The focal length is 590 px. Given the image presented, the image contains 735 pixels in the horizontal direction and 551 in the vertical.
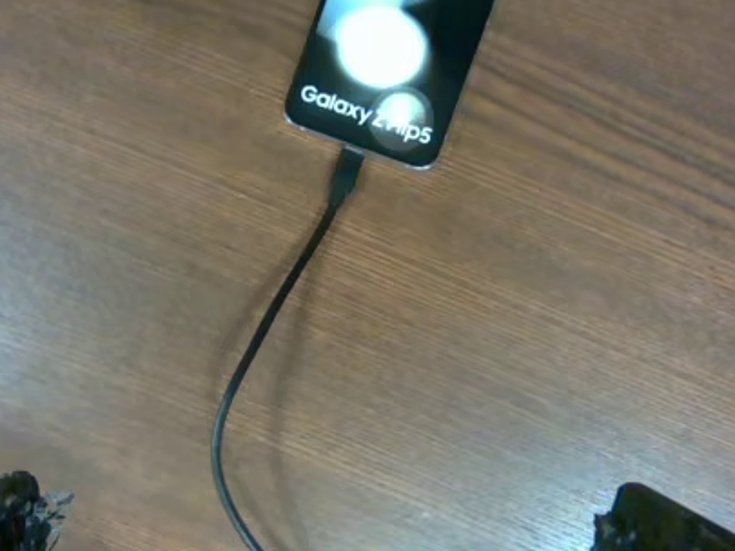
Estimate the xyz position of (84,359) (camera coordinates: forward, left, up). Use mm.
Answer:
(267, 133, -40)

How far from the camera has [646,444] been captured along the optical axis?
0.279 m

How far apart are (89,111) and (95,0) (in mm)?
50

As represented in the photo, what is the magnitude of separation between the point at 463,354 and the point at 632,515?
18.4 centimetres

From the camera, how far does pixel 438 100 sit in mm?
266

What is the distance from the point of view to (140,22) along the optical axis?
0.262m

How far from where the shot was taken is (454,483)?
27.6 cm

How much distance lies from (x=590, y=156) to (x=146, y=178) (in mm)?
202

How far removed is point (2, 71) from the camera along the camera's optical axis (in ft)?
0.855

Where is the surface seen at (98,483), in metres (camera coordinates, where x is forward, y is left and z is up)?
(0.270, 0.128, -0.099)

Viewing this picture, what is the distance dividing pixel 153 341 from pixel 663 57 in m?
0.264

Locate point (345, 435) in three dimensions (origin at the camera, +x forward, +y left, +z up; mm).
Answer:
(273, 10, -75)

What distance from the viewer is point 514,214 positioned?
272mm

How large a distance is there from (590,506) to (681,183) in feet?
0.507

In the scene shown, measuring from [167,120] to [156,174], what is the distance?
0.025 meters

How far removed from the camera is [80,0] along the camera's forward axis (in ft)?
0.856

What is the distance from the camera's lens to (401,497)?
0.904 ft

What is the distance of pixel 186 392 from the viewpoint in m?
0.270
